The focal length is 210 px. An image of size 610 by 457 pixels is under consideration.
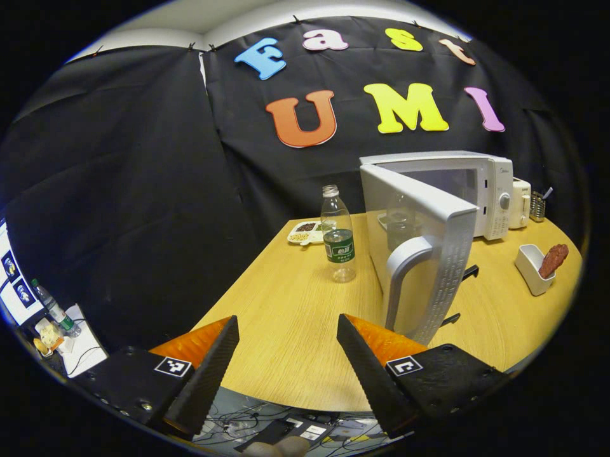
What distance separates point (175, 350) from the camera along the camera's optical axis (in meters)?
0.08

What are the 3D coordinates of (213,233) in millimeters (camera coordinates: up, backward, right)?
(-21, -774, -374)

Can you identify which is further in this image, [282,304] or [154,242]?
[154,242]

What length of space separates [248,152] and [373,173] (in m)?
0.66

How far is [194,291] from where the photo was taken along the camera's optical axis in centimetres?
71.5

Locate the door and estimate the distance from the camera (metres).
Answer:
(427, 235), 0.140 metres

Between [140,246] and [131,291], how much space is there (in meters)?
0.21

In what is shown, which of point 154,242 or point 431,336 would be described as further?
point 154,242

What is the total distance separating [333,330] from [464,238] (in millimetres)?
258

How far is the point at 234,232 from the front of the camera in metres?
0.84

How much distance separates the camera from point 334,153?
773 mm

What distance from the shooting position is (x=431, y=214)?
5.13 inches

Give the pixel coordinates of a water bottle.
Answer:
[338, 235]

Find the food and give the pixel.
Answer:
[553, 259]

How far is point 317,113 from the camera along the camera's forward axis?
720 mm

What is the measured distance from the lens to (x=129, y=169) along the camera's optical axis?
1.617 feet

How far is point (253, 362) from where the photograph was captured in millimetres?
241

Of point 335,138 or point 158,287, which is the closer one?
point 158,287

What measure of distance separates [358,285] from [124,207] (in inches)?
30.77

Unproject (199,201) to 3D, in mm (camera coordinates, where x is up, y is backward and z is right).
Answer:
(123, -719, -413)
